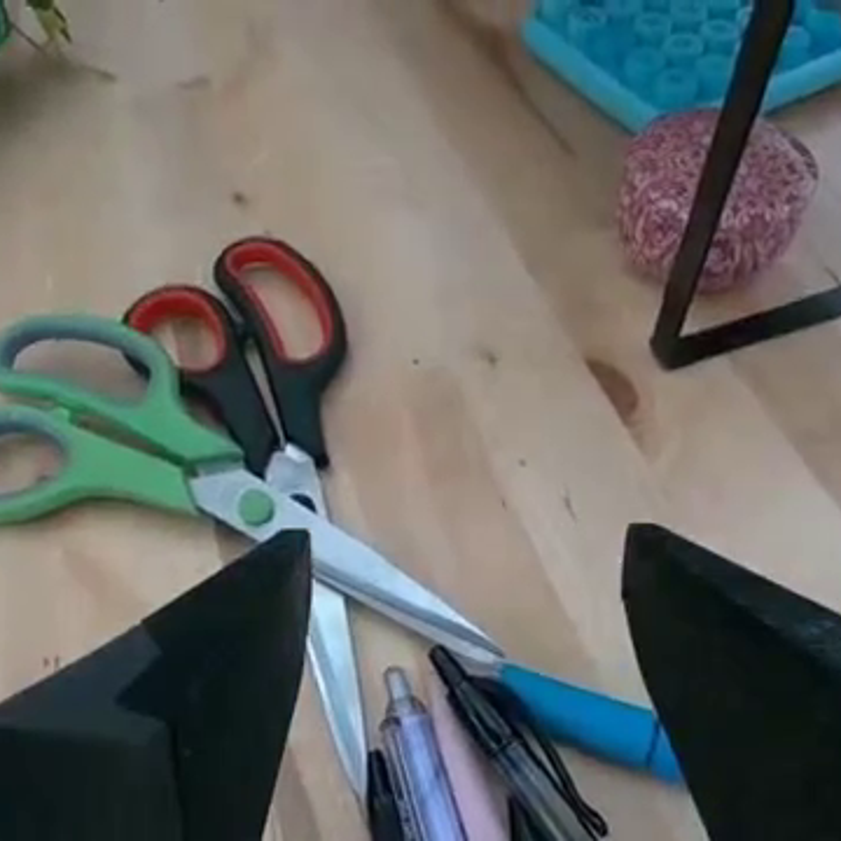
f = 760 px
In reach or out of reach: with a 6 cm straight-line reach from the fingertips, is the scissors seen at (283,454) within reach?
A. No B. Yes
A
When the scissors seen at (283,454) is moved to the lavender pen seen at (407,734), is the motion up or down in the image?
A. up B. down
B
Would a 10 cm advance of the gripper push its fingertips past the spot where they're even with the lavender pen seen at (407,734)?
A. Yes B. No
A
